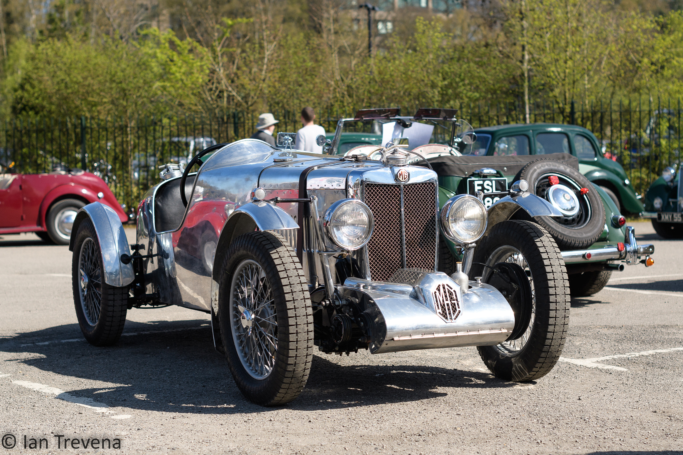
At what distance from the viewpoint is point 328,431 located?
3.60m

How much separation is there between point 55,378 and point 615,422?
3375 mm

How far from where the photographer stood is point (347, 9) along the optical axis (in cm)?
3744

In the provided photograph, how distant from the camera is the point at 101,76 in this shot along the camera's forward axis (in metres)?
20.8

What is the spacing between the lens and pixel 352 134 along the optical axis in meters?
11.8

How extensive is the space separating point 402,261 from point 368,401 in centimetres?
84

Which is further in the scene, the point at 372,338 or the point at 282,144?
the point at 282,144

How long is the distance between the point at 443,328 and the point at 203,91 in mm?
18714

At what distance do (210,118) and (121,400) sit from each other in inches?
530

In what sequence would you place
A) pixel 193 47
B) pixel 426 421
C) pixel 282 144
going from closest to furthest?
pixel 426 421
pixel 282 144
pixel 193 47

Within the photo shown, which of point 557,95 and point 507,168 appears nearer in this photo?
point 507,168

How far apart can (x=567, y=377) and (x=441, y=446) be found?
1567 mm

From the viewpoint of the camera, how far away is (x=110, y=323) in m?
5.55

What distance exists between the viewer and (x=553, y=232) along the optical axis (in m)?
6.66

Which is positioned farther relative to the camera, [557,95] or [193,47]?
[193,47]

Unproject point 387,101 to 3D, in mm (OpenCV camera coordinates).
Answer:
(1245, -3431, 20188)

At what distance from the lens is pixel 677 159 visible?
640 inches

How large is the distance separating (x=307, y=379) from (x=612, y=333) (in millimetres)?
2853

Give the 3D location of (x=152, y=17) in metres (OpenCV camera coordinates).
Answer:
(-11.48, -12.79, 45.28)

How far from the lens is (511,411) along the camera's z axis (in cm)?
390

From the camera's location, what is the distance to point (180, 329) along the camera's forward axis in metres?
6.50

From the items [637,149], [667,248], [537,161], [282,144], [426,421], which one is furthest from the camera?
[637,149]

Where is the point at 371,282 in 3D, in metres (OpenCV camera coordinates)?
(0.17, 0.30, 4.09)
